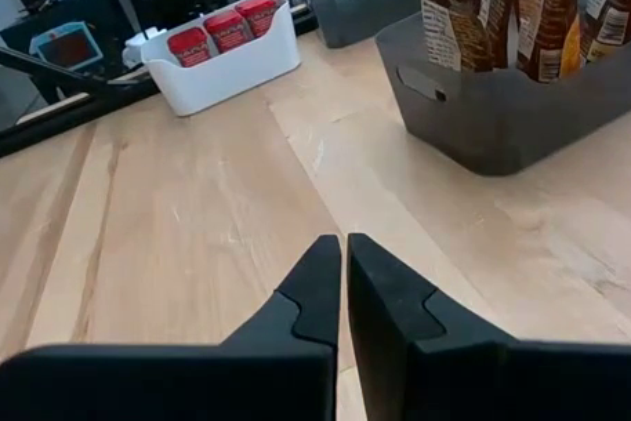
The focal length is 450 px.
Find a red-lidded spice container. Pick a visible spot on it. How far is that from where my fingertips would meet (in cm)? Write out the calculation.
Where the fingertips would meet: pixel (340, 251), depth ≈ 10.9 cm
Red-lidded spice container: pixel (189, 43), depth ≈ 54.3 cm
Forward = object depth - fingertip depth = 54.3 - 10.9 = 43.4 cm
Right of the fingertips ≈ -14.1 cm
Down from the fingertips ≈ -17.8 cm
Straight-line distance = sqrt(forward^2 + right^2 + down^2) = sqrt(43.4^2 + (-14.1)^2 + (-17.8)^2) = 49.0 cm
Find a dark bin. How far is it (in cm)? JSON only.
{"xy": [499, 119], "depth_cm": 27.0}
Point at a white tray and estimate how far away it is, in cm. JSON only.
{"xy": [195, 87], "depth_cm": 54.5}
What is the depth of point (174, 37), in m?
0.553
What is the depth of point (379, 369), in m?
0.074
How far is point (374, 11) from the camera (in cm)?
58.0
